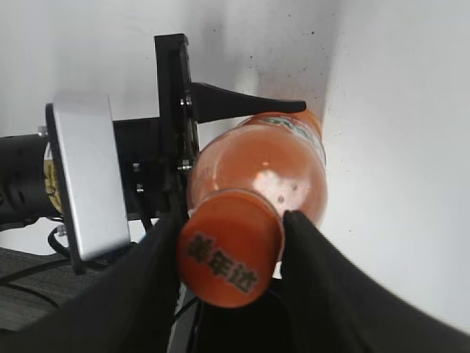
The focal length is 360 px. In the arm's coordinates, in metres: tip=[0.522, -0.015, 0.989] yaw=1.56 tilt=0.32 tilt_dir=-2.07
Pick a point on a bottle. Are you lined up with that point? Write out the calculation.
Bottle: at (261, 170)
Going straight down, the gripper lands at: (233, 239)
Offset right in the picture: about 0.005 m
Offset up in the picture: about 0.015 m
Picture right, in the arm's axes = (cos(yaw), sin(yaw)) = (cos(1.56), sin(1.56)) = (0.011, 1.000)
Picture up, in the arm's axes = (-sin(yaw), cos(yaw)) = (-1.000, 0.011)
Move = offset right * picture right + offset up * picture up = 0.005 * (0.011, 1.000) + 0.015 * (-1.000, 0.011) = (-0.015, 0.005) m
Goal = tip + move = (0.522, -0.015) + (-0.015, 0.005) = (0.507, -0.010) m
Length of the move = sqrt((-0.015)^2 + 0.005^2) = 0.016 m
Lined up (within 0.02 m)? 0.016 < 0.02, so yes
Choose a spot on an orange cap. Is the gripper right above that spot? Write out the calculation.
Orange cap: at (230, 243)
Going straight down, the gripper lands at: (233, 239)
Offset right in the picture: about 0.004 m
Offset up in the picture: about 0.007 m
Picture right, in the arm's axes = (cos(yaw), sin(yaw)) = (cos(1.56), sin(1.56)) = (0.011, 1.000)
Picture up, in the arm's axes = (-sin(yaw), cos(yaw)) = (-1.000, 0.011)
Move = offset right * picture right + offset up * picture up = 0.004 * (0.011, 1.000) + 0.007 * (-1.000, 0.011) = (-0.007, 0.004) m
Goal = tip + move = (0.522, -0.015) + (-0.007, 0.004) = (0.515, -0.011) m
Length of the move = sqrt((-0.007)^2 + 0.004^2) = 0.008 m
Lined up (within 0.02 m)? 0.008 < 0.02, so yes
